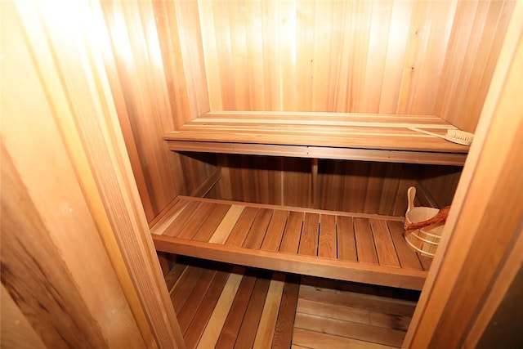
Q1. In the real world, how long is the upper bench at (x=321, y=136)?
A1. 4.8 ft

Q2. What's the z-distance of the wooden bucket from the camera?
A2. 4.2 ft

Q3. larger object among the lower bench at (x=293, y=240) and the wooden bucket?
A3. the lower bench

